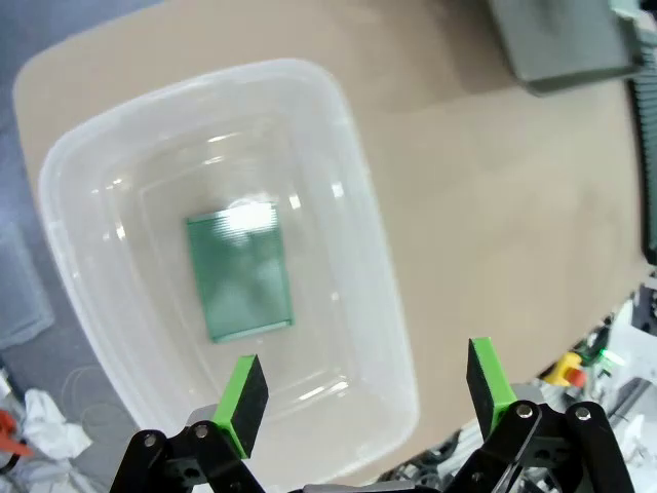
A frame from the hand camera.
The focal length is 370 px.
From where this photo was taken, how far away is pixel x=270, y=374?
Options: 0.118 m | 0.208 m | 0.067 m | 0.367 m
0.367 m

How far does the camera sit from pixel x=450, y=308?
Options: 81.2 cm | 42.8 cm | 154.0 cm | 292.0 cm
42.8 cm

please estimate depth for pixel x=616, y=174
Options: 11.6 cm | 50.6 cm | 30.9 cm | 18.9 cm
50.6 cm

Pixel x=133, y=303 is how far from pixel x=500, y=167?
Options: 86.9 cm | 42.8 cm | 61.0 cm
42.8 cm

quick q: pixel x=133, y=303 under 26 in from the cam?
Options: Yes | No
Yes

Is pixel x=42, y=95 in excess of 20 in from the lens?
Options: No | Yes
No

